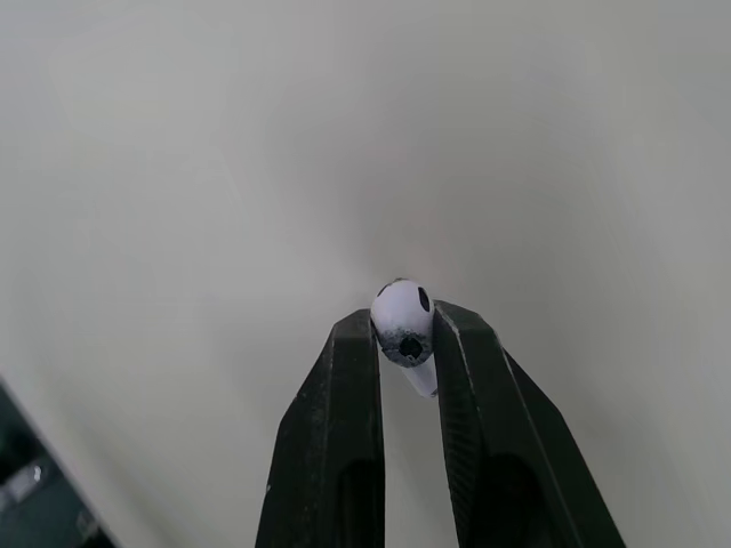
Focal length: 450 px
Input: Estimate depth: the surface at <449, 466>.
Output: approximately 7.3 cm
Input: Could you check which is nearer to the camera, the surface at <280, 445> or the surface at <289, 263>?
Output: the surface at <280, 445>
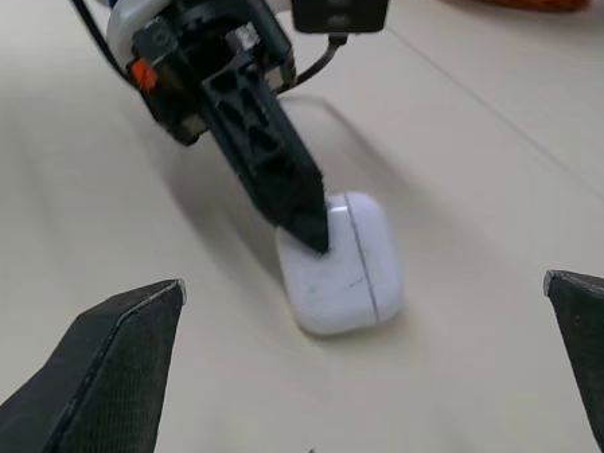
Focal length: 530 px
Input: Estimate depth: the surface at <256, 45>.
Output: approximately 20.9 cm
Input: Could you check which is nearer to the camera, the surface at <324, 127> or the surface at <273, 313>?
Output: the surface at <273, 313>
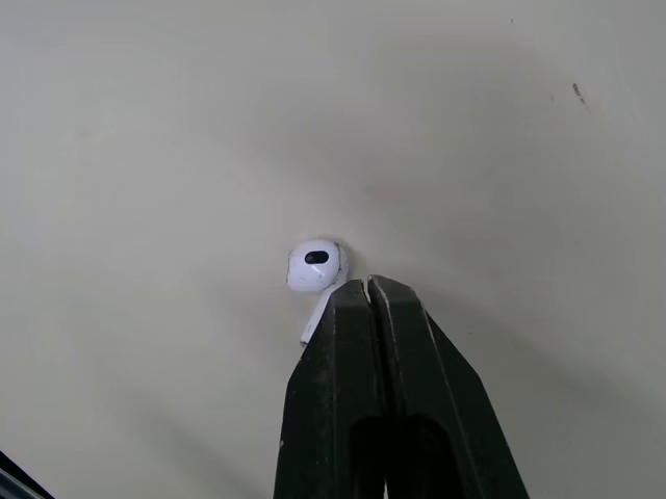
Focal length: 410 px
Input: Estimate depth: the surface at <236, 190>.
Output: approximately 12.4 cm
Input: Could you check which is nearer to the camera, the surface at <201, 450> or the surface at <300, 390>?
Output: the surface at <300, 390>
